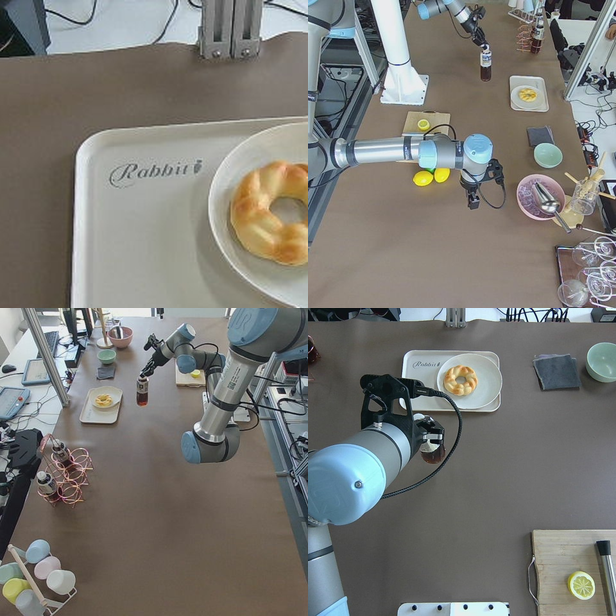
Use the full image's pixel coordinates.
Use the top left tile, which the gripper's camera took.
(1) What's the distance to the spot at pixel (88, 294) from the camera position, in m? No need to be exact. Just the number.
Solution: 0.49
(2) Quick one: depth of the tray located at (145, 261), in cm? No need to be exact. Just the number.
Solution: 51
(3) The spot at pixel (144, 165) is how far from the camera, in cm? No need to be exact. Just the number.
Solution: 58
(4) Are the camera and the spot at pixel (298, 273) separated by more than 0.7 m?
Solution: no
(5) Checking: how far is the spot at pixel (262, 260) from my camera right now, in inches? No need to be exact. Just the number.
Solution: 20
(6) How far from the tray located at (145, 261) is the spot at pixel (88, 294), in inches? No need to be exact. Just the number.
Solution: 2
